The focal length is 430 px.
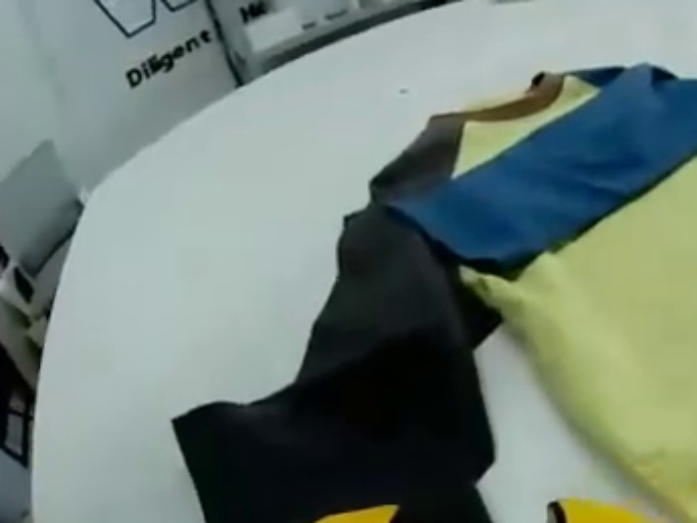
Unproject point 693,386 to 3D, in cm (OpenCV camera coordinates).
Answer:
(12.2, 4.4, 11.3)

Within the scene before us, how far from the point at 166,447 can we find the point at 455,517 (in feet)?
0.530

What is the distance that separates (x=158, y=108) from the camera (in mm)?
2242

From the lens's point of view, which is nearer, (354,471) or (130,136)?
(354,471)

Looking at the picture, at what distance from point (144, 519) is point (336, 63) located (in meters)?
0.746

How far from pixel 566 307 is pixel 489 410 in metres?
0.054

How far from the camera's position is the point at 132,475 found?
199 millimetres

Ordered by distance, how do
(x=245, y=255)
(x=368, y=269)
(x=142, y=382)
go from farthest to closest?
(x=245, y=255) → (x=142, y=382) → (x=368, y=269)

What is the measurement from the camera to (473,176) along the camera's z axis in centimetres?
26.0

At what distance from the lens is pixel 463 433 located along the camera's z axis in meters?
0.142

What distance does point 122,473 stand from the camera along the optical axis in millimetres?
204

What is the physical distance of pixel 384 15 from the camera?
242.2 centimetres

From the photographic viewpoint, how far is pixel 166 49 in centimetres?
213.1

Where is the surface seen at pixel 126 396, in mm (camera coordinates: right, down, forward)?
(-155, 81, 251)

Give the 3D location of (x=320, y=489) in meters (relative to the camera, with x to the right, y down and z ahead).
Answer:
(-0.014, 0.081, 0.140)

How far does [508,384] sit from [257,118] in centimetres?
56.9

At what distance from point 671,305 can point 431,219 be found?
0.432 feet

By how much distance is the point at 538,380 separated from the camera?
0.492 ft

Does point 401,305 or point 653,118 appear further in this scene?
point 653,118

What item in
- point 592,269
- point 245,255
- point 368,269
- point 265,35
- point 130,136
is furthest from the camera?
point 130,136

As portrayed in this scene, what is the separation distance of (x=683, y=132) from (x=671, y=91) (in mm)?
66

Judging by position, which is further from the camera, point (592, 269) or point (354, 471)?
point (592, 269)

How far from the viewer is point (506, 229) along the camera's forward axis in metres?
0.208
